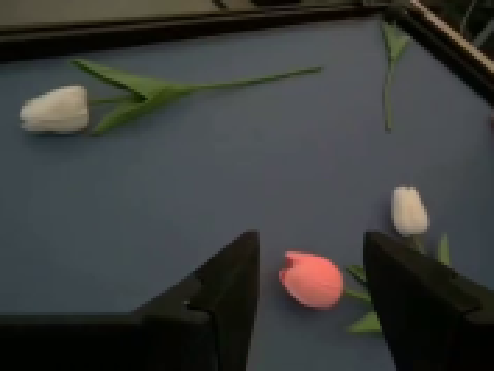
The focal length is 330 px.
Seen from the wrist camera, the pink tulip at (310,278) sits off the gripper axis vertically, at 3 inches down.
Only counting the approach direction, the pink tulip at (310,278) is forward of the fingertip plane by 4 inches.
